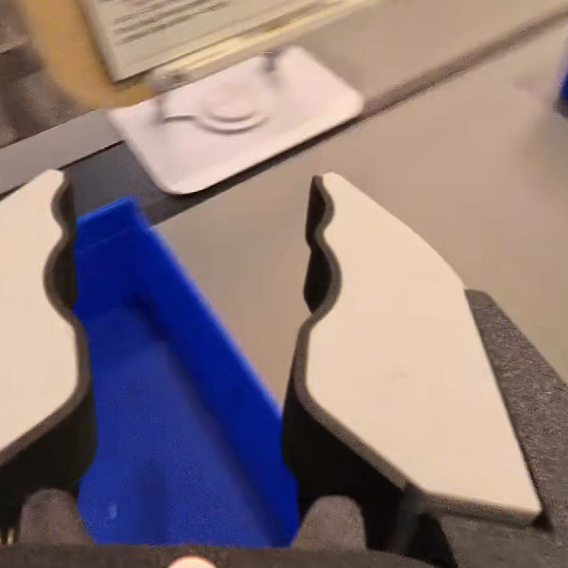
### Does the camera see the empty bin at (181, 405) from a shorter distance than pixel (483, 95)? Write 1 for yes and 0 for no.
1

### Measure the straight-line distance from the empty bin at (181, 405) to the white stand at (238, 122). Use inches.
11.2 inches

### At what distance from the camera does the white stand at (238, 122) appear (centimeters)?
53.1 centimeters

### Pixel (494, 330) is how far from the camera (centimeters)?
9.2 centimeters

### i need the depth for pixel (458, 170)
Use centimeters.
51.2 centimeters

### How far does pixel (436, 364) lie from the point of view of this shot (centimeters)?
8.5 centimeters

